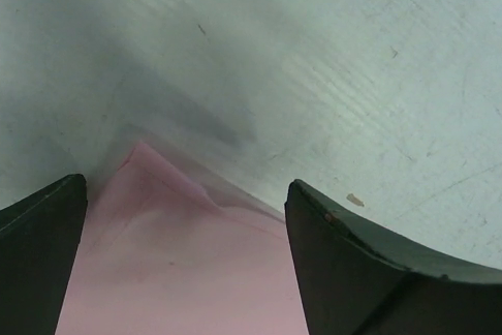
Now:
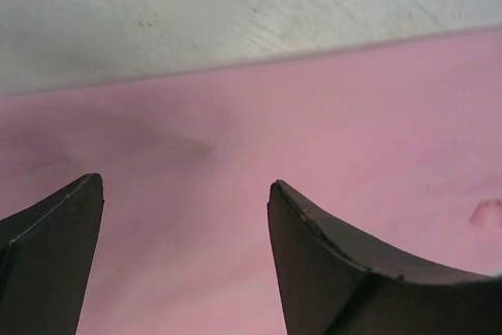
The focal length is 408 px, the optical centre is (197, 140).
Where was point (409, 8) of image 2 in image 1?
hidden
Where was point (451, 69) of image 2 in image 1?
out of view
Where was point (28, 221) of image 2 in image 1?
on the gripper
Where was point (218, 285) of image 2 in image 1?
out of view
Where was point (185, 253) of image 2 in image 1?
out of view
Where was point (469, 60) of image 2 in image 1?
hidden
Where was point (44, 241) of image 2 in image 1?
on the gripper
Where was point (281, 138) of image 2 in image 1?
out of view
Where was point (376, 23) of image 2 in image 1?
hidden
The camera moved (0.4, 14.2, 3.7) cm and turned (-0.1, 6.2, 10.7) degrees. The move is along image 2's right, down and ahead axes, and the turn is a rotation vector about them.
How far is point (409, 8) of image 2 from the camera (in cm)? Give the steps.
Match in image 1: hidden, so can't triangulate
Estimated depth ~ 21.2 cm
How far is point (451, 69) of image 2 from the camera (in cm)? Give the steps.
Match in image 1: out of view, so can't triangulate
Estimated depth ~ 24.4 cm
